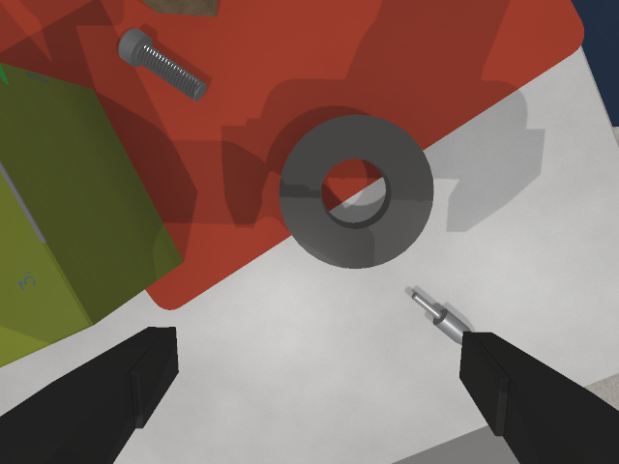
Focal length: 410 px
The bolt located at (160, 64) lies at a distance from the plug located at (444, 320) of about 7.2 in.
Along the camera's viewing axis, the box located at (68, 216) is 5.7 in out.
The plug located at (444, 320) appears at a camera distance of 8.1 in.
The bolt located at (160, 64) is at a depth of 7.4 in.
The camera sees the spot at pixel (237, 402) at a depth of 9.1 in.
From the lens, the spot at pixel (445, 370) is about 8.7 in away.
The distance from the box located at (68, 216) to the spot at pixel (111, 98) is 3.4 in.
